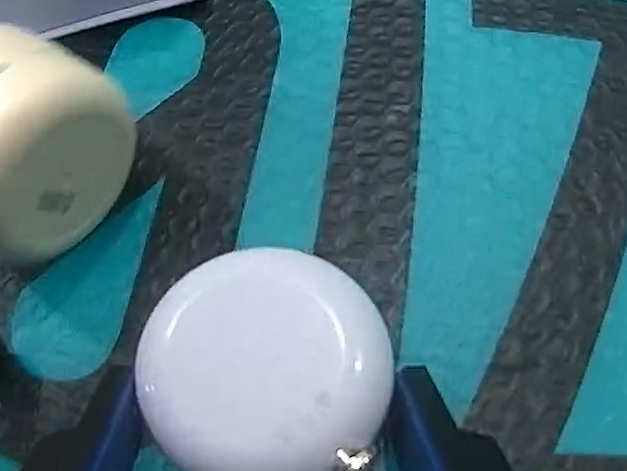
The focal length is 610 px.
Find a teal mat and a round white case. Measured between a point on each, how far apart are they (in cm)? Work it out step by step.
Teal mat: pixel (613, 12), depth ~ 17.8 cm
Round white case: pixel (263, 378), depth ~ 10.8 cm
Offset across the image ~ 15.7 cm
Depth offset = 17.8 - 10.8 = 7.0 cm
Distance = sqrt(offset across the image**2 + depth offset**2) = sqrt(15.7**2 + 7.0**2) = 17.2 cm
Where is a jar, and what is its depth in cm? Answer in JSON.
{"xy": [18, 154], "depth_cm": 13.2}
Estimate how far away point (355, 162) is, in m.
0.166
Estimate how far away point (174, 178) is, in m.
0.173
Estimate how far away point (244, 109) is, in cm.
18.1
